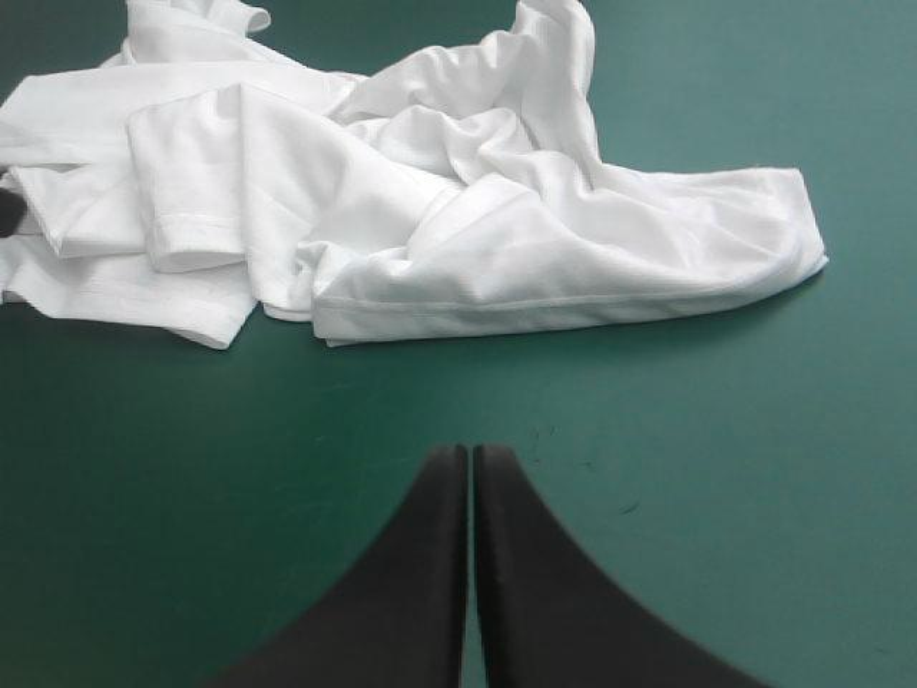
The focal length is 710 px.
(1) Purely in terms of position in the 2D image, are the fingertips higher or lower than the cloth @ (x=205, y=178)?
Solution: lower
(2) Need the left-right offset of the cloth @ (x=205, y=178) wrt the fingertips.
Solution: left: 13.3 cm
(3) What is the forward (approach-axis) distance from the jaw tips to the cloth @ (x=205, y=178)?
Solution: 26.7 cm
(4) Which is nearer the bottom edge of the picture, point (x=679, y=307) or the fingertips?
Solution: the fingertips
